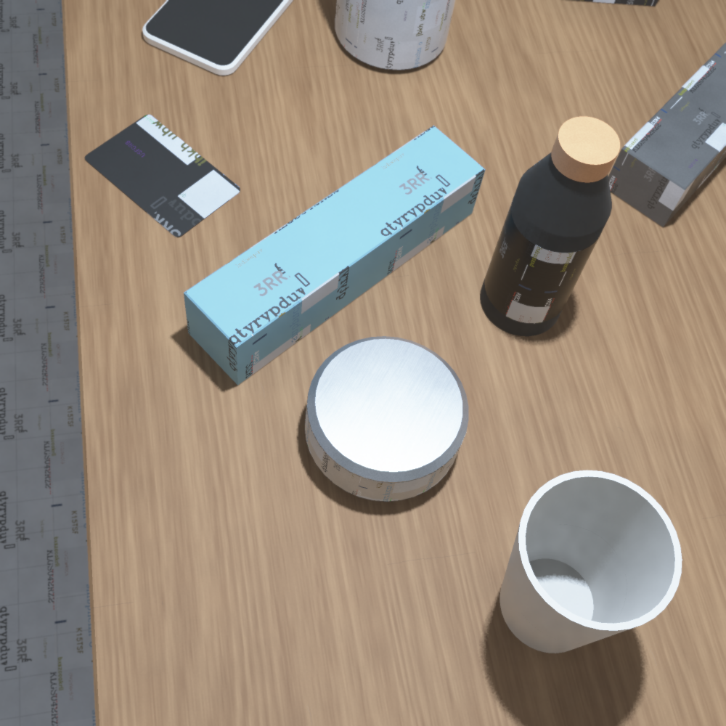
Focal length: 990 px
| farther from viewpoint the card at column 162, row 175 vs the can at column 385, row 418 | card |
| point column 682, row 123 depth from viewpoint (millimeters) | 626 |
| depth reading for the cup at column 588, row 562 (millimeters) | 501 |
